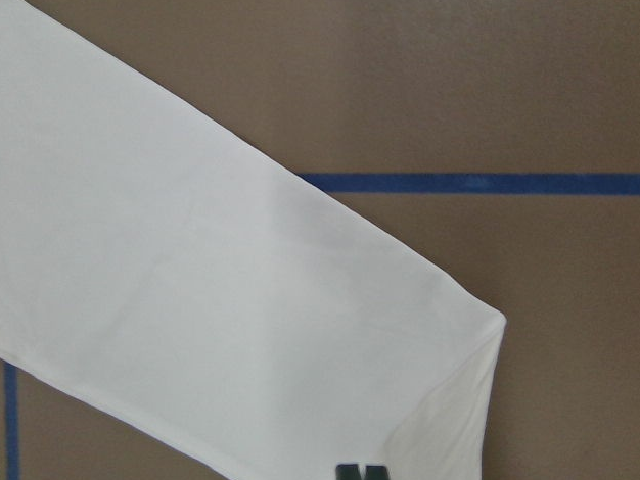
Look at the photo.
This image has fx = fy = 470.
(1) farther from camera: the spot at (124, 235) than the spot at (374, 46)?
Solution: Yep.
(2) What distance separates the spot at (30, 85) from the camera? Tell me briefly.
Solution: About 28.4 centimetres from the camera.
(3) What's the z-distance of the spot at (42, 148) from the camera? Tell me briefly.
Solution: Depth: 28.5 centimetres.
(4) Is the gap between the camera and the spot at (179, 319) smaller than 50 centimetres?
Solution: Yep.
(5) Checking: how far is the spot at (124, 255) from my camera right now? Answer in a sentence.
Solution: I'd estimate 27.5 centimetres.
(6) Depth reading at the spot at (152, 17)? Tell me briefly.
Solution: Maybe 26.5 centimetres.
